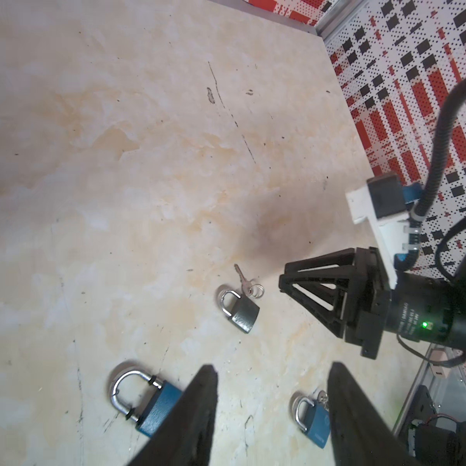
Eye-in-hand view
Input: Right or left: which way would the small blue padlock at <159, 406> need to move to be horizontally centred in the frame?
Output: right
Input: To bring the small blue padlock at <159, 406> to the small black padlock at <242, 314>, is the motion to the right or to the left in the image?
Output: right
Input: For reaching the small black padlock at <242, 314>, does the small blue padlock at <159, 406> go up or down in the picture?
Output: up
